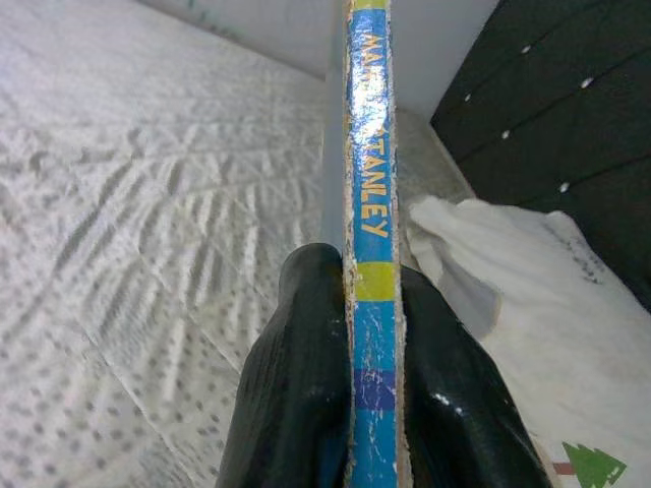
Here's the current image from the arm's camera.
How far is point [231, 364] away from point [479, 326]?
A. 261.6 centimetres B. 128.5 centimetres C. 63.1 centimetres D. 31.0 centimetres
D. 31.0 centimetres
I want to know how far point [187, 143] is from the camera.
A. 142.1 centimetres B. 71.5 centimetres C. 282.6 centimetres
B. 71.5 centimetres
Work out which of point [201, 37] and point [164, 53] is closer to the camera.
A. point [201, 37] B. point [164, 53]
B. point [164, 53]
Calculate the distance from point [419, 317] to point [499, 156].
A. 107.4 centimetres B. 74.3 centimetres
A. 107.4 centimetres
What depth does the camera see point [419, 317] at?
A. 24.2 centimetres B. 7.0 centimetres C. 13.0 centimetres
B. 7.0 centimetres
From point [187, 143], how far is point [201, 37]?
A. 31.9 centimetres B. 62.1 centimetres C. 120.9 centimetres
B. 62.1 centimetres
